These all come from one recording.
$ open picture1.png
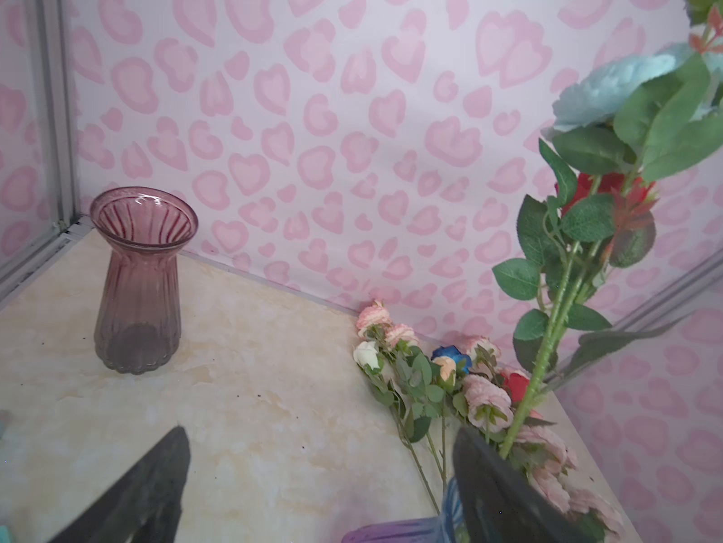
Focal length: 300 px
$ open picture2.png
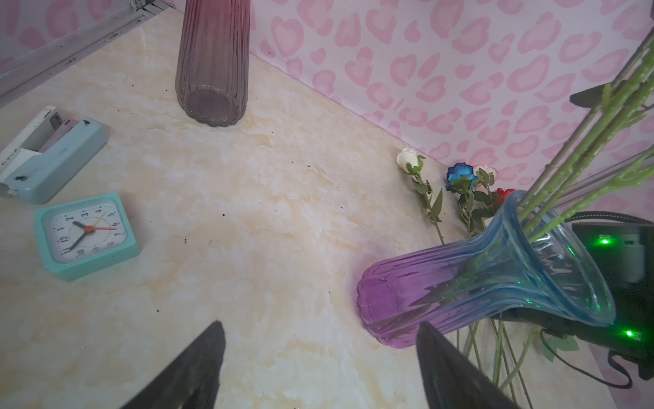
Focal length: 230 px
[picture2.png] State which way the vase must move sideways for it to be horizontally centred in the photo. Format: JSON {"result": "right"}
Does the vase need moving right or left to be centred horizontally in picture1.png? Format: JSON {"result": "right"}
